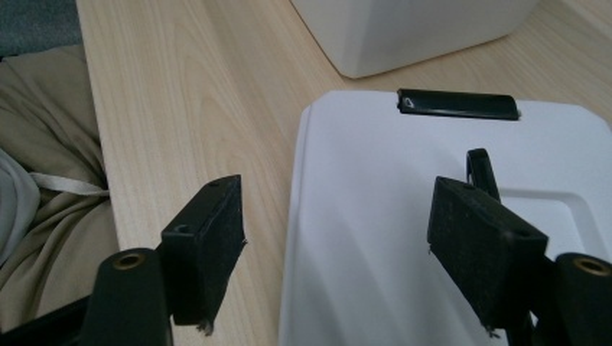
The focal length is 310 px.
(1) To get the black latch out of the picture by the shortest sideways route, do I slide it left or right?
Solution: right
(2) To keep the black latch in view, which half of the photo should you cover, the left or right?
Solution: left
